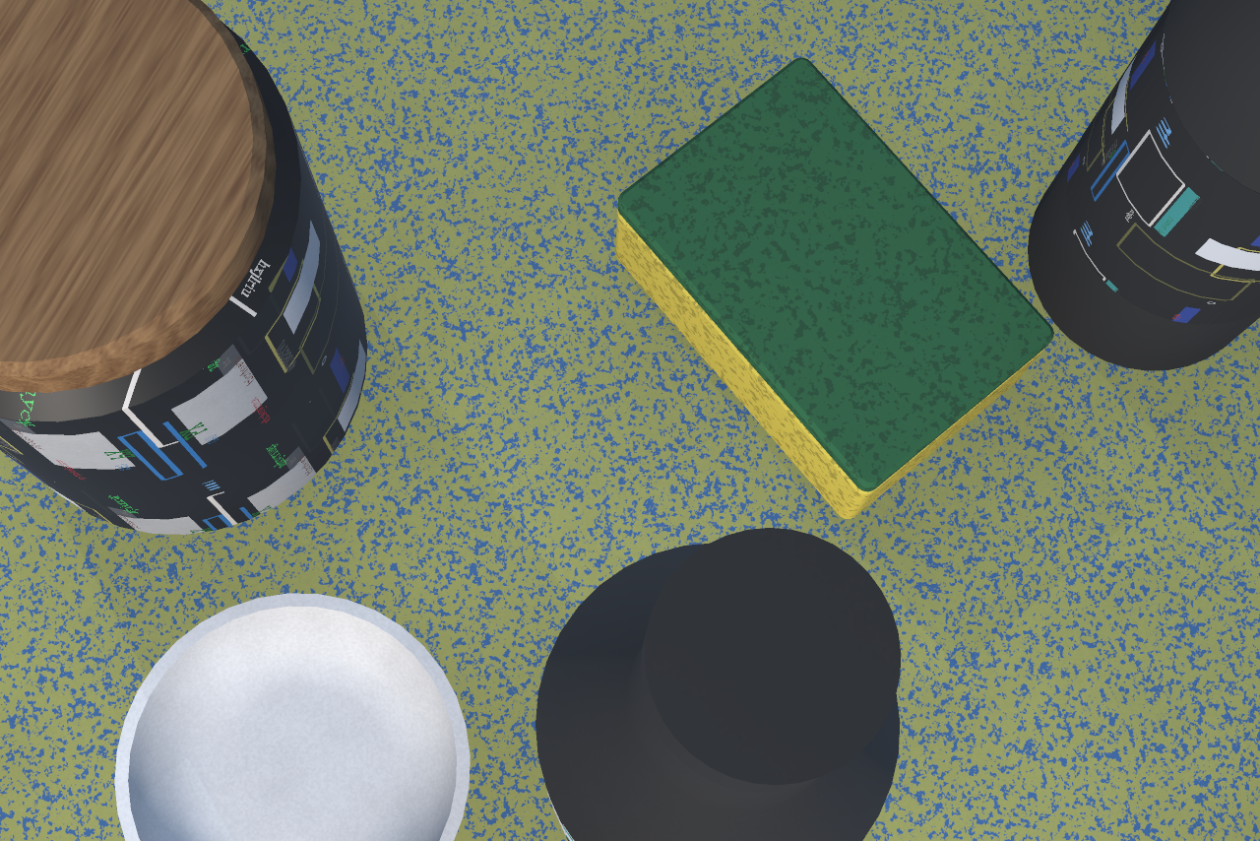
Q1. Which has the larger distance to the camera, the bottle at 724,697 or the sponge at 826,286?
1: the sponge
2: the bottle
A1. 1: the sponge

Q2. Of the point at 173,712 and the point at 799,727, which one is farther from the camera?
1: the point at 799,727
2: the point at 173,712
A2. 2: the point at 173,712

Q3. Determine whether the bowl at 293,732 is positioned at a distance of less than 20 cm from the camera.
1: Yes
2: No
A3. 2: No

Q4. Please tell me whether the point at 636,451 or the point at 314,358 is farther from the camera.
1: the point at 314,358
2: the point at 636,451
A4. 2: the point at 636,451

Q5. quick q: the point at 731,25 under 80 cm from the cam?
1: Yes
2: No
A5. 1: Yes

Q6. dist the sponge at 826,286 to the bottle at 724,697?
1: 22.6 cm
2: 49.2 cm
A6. 1: 22.6 cm

